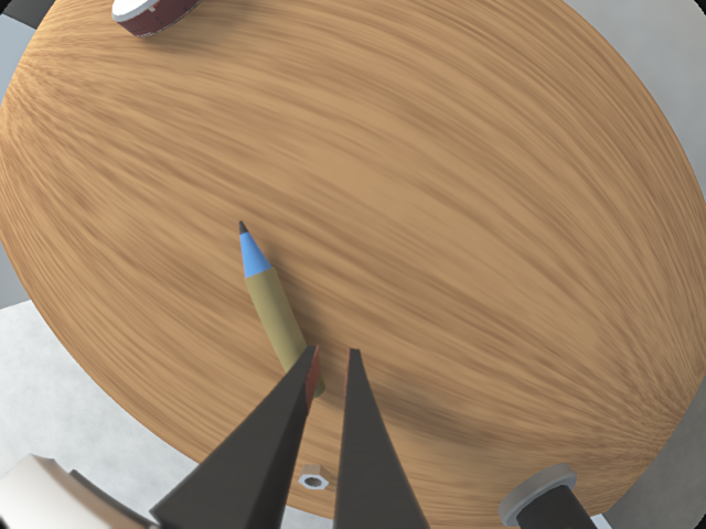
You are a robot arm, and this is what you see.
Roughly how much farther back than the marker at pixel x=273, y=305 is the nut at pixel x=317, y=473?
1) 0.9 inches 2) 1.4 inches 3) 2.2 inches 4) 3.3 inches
1) 0.9 inches
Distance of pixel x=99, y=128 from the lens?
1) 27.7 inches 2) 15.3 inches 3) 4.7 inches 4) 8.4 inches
3) 4.7 inches
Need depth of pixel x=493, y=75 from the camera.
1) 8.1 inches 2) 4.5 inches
2) 4.5 inches
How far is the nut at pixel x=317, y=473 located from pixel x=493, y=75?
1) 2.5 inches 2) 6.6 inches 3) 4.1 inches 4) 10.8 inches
4) 10.8 inches
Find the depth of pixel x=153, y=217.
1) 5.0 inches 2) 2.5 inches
1) 5.0 inches
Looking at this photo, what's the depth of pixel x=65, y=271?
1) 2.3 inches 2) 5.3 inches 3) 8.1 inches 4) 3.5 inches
2) 5.3 inches
